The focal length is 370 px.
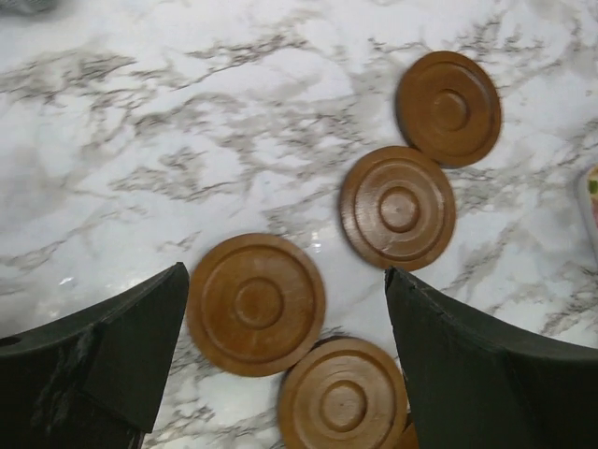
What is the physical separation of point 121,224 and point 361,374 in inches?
8.73

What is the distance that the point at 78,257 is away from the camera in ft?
0.869

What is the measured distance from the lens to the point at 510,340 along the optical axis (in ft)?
0.245

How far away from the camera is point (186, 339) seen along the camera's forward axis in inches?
10.94

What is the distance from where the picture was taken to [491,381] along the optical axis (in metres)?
0.068

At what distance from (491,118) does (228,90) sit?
0.808 ft

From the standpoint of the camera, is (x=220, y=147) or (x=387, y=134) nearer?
(x=220, y=147)

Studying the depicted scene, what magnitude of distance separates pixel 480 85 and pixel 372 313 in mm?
239

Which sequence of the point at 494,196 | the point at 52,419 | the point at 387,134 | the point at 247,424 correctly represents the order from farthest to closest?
the point at 494,196
the point at 387,134
the point at 247,424
the point at 52,419

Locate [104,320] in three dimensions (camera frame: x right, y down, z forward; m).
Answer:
(-0.049, 0.022, 0.089)

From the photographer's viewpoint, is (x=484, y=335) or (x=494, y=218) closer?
(x=484, y=335)

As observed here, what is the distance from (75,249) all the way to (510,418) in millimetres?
286

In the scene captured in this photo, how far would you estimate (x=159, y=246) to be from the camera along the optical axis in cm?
27.8

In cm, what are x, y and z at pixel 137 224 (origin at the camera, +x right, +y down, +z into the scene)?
(-12.4, -0.4, 27.6)

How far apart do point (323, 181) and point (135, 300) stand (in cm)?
22.8

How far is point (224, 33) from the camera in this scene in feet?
0.994

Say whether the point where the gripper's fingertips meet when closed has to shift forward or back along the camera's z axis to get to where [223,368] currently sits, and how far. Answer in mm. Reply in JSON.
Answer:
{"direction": "forward", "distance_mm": 123}

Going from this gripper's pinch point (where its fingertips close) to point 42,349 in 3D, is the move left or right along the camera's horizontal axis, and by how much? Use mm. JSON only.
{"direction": "left", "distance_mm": 43}

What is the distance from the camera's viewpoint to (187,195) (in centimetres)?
28.6

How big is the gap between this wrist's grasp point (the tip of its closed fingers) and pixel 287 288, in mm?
143

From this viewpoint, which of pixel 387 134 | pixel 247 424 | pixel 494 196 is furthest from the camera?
pixel 494 196

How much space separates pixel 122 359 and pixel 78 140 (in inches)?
9.25

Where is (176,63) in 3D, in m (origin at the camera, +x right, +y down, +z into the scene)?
(-0.101, -0.133, 0.292)

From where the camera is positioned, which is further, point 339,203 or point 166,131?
point 339,203

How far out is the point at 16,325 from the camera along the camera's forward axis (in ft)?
0.829

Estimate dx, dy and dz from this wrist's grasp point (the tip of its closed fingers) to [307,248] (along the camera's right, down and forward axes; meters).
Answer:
(0.012, -0.003, 0.156)

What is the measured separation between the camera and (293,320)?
0.288 meters
